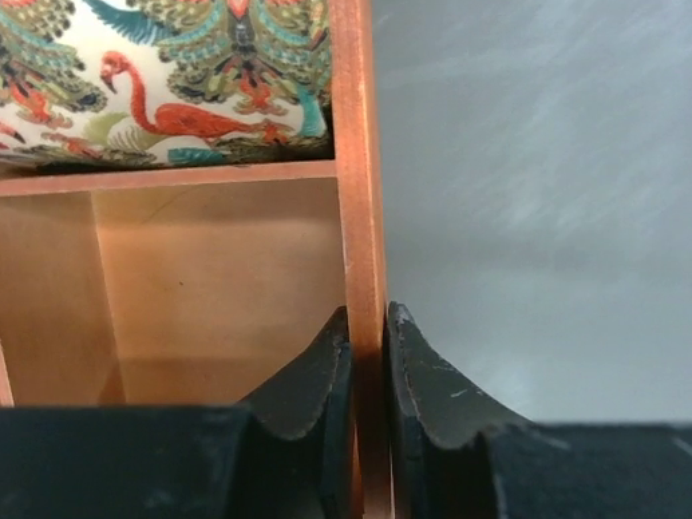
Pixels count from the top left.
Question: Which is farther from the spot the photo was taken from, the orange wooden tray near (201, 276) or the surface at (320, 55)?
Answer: the orange wooden tray near (201, 276)

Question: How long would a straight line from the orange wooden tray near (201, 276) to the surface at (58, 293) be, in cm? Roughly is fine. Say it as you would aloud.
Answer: four centimetres

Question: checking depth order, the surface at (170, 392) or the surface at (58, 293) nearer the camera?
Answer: the surface at (58, 293)

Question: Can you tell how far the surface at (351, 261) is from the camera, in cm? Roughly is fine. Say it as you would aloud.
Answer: eleven centimetres

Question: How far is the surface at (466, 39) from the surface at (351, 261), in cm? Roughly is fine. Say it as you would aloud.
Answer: eight centimetres

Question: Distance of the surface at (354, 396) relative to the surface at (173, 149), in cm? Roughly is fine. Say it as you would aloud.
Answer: six centimetres

